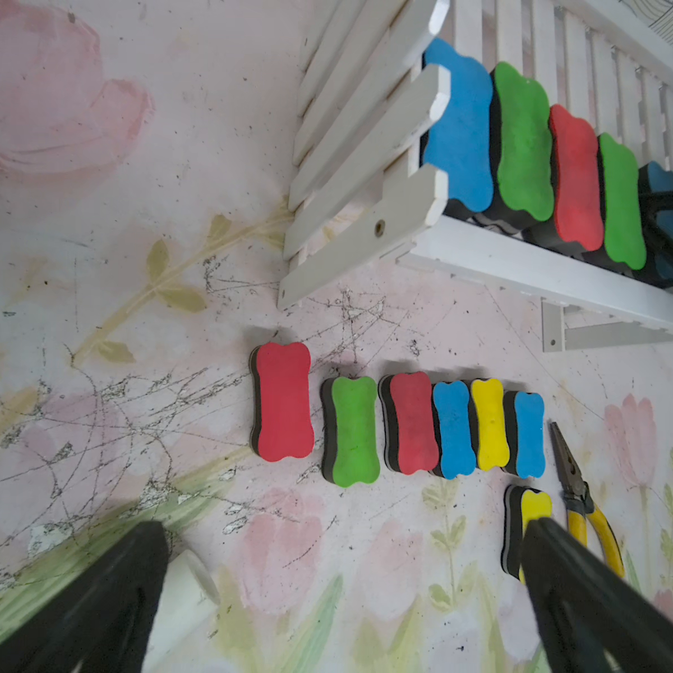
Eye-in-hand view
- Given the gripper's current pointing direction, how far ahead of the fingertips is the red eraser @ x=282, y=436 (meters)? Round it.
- 0.12m
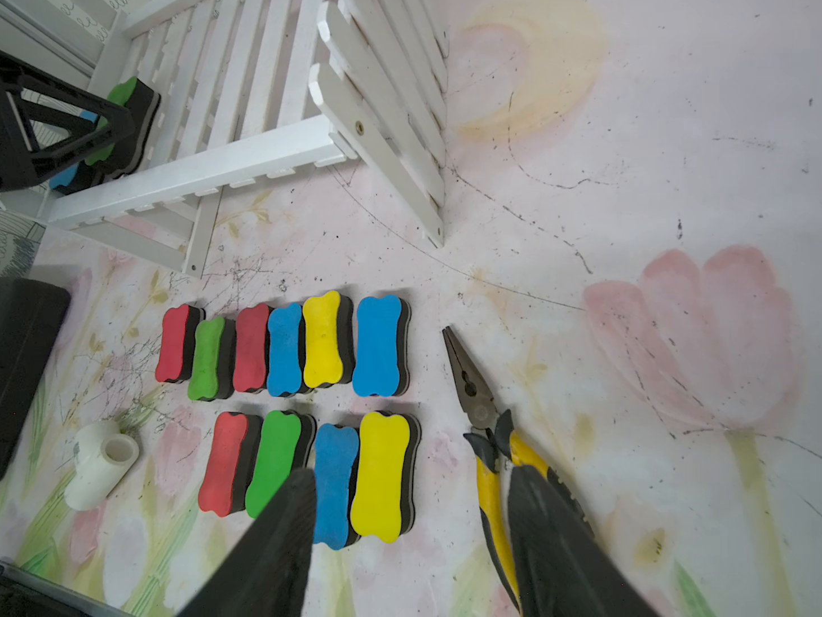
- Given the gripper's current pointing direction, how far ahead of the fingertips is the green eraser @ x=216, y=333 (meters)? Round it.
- 0.23m
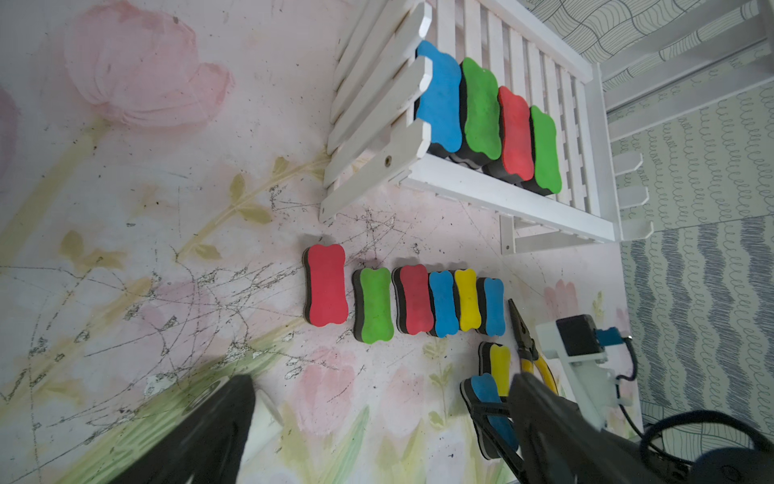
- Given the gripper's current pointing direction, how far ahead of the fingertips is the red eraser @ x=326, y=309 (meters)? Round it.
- 0.13m
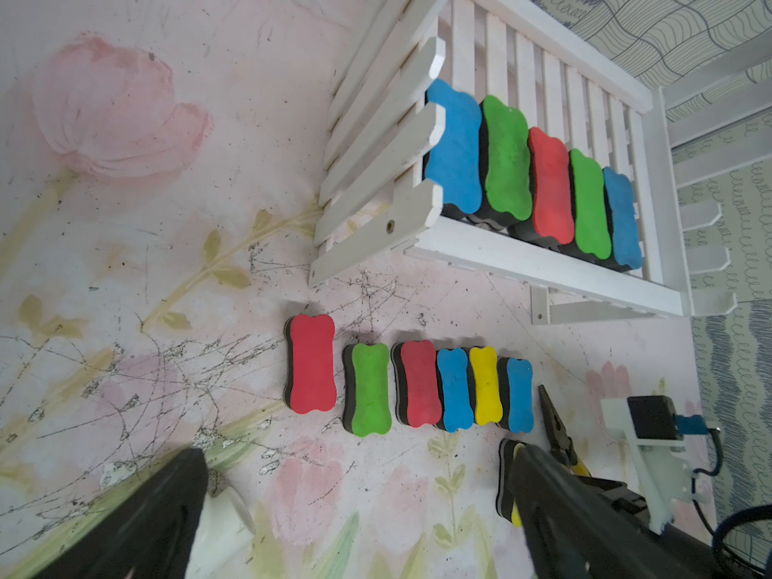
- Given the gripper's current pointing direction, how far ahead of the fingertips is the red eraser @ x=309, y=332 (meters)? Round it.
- 0.15m
